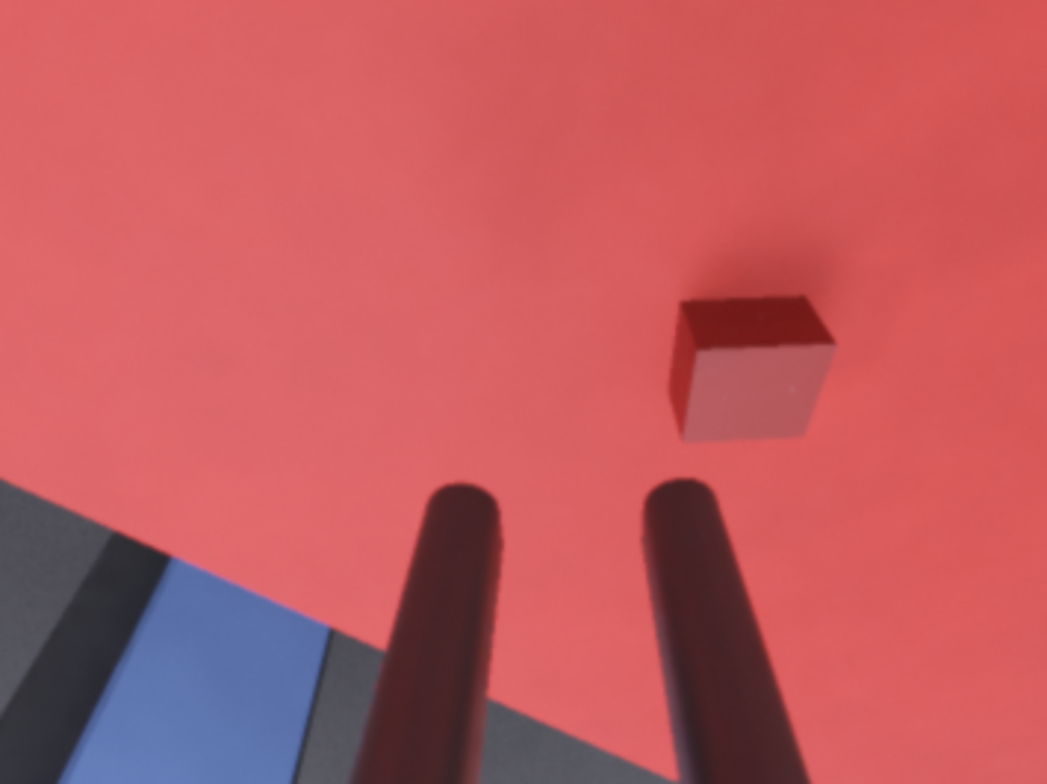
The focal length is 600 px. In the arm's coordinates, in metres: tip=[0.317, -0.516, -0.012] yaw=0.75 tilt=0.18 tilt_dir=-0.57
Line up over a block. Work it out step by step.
Block: at (747, 366)
Going straight down, the gripper lands at: (557, 339)
Gap right in the picture ≈ 0.036 m
Gap up in the picture ≈ 0.005 m, ignoring height (the point only appears below the landing spot because of the viewpoint)
Picture right, in the arm's axes = (cos(yaw), sin(yaw)) = (cos(0.75), sin(0.75)) = (0.732, 0.682)
Picture up, in the arm's axes = (-sin(yaw), cos(yaw)) = (-0.682, 0.732)
Move = gap right × picture right + gap up × picture up = 0.036 × (0.732, 0.682) + 0.005 × (-0.682, 0.732) = (0.023, 0.028) m
New position = tip + move = (0.317, -0.516) + (0.023, 0.028) = (0.340, -0.488) m
Distance to move = √(0.023² + 0.028²) = 0.036 m
Lined up before the move (within 0.02 m)? 0.036 ≥ 0.02, so no
